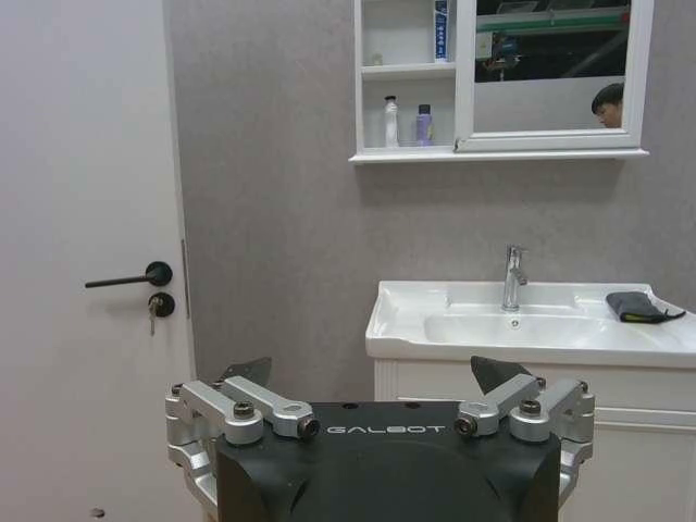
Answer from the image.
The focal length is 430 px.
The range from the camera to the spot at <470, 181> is 129 centimeters.
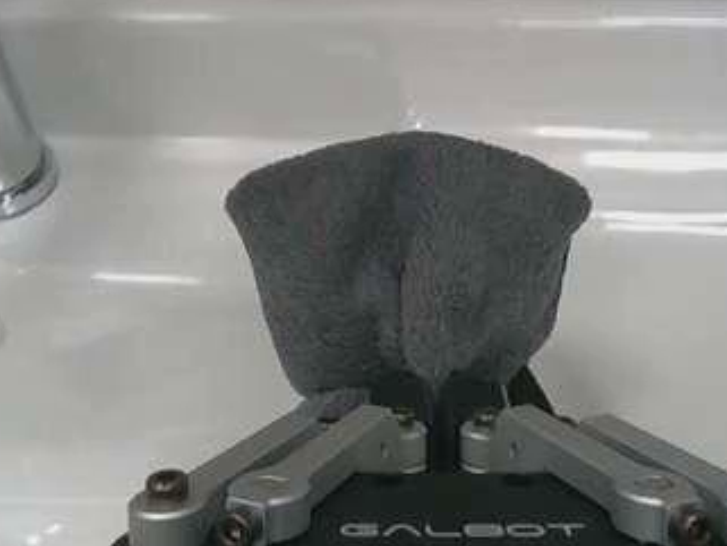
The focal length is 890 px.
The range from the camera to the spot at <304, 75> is 40 centimeters.
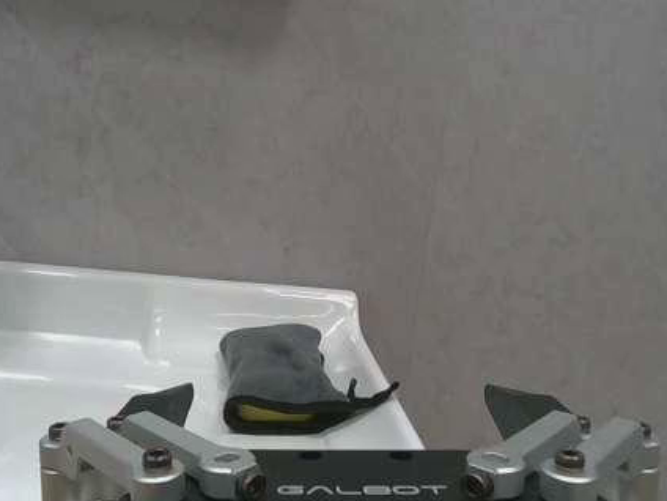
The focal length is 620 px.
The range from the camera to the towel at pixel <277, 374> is 52 centimeters.
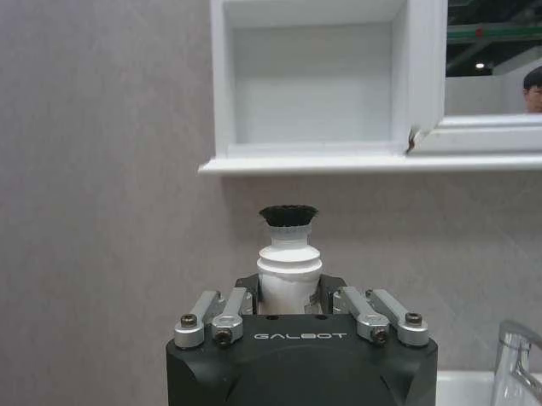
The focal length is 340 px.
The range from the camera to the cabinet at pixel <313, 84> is 56 centimeters.
